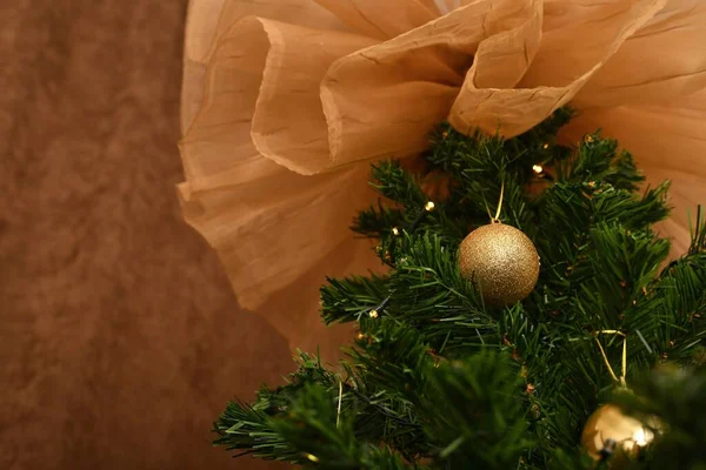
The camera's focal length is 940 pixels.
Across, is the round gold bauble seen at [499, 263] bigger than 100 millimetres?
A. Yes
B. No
B
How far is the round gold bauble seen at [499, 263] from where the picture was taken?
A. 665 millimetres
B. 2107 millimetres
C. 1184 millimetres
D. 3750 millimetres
A
